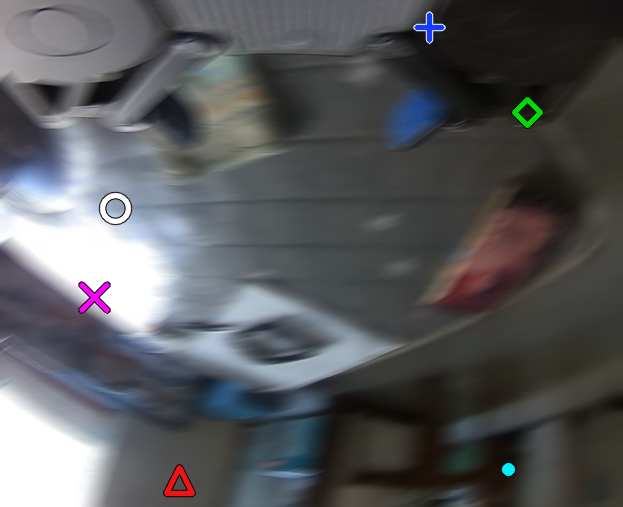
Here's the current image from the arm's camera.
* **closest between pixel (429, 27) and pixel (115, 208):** Pixel (429, 27)
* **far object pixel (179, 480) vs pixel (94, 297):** Pixel (179, 480)
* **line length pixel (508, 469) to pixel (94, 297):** 363.8 cm
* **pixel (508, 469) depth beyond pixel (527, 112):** 231.9 cm
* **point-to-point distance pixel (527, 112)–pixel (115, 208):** 39.1 cm
